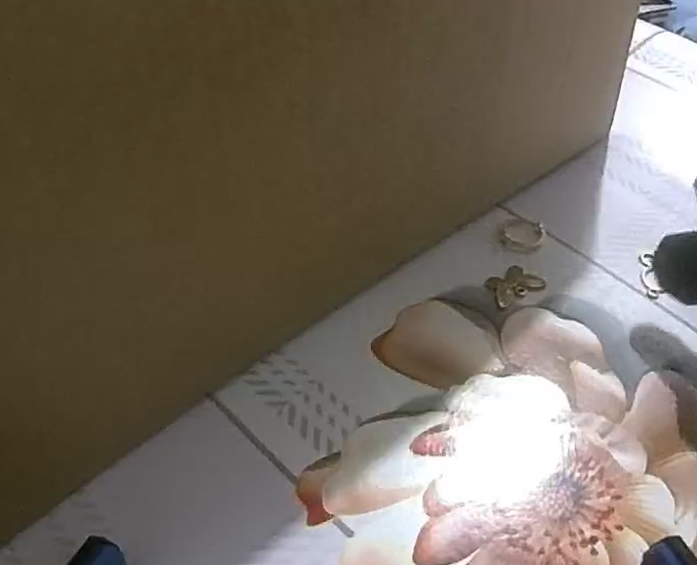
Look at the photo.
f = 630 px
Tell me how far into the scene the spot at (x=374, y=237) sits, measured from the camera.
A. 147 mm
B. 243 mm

A

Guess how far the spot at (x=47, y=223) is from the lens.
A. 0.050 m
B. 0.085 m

B

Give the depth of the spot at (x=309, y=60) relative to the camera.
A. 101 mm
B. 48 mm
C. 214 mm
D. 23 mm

A

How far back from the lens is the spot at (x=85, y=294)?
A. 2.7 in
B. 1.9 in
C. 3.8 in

C

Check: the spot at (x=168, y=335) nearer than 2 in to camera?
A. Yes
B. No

B

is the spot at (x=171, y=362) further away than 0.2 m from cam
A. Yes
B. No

B

